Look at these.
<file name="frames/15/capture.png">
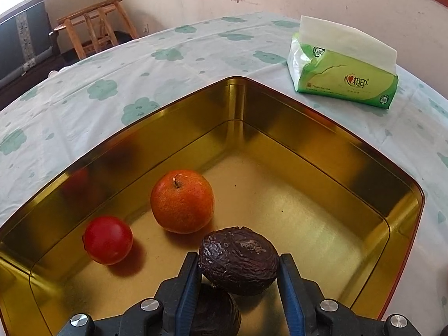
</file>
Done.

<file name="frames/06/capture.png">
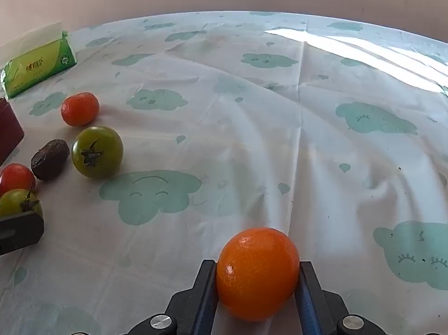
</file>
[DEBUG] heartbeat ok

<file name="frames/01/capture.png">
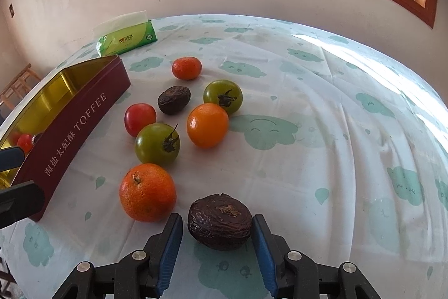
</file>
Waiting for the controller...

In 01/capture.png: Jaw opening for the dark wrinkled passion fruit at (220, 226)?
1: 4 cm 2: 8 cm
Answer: 1
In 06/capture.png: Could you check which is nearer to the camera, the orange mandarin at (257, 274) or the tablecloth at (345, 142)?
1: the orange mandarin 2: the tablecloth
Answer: 1
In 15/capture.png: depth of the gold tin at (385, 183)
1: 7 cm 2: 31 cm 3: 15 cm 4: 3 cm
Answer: 3
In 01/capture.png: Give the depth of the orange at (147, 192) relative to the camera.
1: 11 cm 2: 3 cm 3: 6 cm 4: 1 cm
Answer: 1
